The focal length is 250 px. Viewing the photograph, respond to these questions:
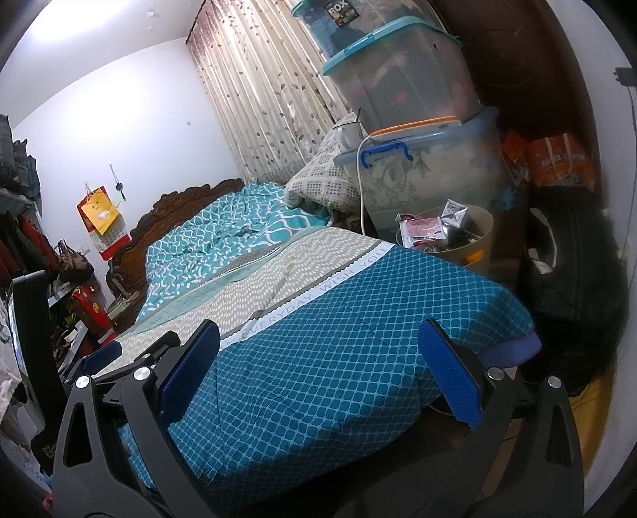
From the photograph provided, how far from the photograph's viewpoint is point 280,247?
2.603ft

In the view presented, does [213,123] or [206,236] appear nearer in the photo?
[206,236]

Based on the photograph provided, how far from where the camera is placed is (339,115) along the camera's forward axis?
1384mm

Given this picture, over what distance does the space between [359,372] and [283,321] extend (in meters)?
0.189

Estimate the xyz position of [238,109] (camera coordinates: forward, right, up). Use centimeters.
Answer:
(207.4, -80.2, 147.5)

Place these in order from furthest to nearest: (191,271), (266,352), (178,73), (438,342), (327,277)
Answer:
(178,73)
(191,271)
(327,277)
(266,352)
(438,342)

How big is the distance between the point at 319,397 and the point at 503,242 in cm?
74.2

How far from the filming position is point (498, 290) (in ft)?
0.822

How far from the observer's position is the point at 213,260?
1.180 m

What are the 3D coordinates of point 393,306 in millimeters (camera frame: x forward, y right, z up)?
(323, 104, -69)

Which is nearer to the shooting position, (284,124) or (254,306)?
(254,306)

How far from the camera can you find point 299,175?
38.02 inches

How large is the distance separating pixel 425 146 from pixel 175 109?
2.833m

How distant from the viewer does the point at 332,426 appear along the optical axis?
7.89 inches

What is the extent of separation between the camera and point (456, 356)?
0.079 metres

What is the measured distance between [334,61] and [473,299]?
0.715 m

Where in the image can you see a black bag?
(569, 271)

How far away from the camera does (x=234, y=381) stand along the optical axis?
1.013 ft
